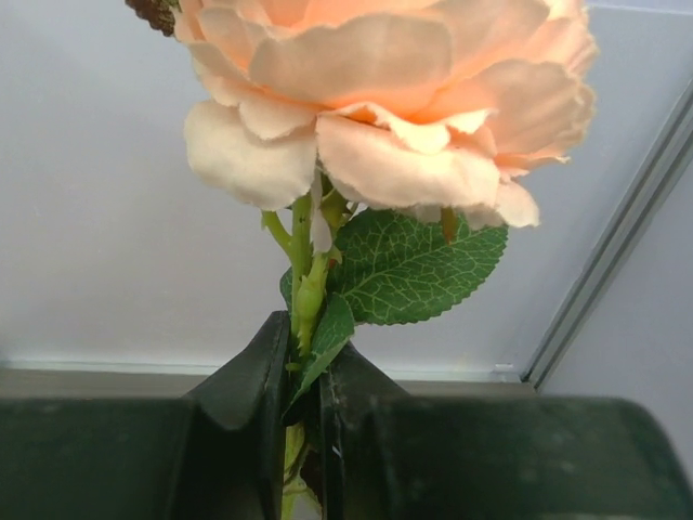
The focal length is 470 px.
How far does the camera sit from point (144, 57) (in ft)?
1.589

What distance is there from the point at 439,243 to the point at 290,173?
0.180ft

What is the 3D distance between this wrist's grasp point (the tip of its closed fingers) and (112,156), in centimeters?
50.0

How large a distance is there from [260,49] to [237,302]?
66.2 cm

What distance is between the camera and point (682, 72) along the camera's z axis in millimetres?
548

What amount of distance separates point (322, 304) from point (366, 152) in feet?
0.175

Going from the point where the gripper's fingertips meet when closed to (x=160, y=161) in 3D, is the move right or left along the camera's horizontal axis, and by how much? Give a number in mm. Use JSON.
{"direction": "left", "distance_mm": 211}

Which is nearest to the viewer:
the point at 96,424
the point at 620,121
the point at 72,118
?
the point at 96,424

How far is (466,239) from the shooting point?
0.117 metres

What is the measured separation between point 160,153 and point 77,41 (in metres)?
0.141

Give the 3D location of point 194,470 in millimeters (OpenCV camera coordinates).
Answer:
(-13, 18, 38)

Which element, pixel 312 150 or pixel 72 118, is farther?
pixel 72 118

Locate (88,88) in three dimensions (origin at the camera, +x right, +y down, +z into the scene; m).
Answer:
(-0.285, -0.190, 0.495)

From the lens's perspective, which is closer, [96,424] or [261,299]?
[96,424]

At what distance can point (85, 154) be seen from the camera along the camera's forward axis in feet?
1.767

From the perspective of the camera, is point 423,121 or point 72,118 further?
point 72,118

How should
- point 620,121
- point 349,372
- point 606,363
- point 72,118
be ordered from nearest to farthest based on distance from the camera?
point 349,372 < point 72,118 < point 620,121 < point 606,363

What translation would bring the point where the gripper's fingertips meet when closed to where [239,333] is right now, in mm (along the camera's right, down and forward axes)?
(-157, 97, 592)

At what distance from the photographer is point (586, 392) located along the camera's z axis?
2.367 feet

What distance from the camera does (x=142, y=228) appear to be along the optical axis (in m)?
0.608

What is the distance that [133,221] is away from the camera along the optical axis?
1.971ft

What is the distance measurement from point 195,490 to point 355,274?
0.082m

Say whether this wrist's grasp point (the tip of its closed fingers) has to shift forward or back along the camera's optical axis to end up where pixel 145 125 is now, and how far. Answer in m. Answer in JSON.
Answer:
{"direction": "forward", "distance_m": 0.378}

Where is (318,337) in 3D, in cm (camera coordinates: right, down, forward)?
(-0.7, 1.8, 11.1)

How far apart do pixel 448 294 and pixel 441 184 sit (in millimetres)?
51

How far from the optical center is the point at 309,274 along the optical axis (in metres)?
0.107

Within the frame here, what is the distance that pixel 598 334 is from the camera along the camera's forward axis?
27.75 inches
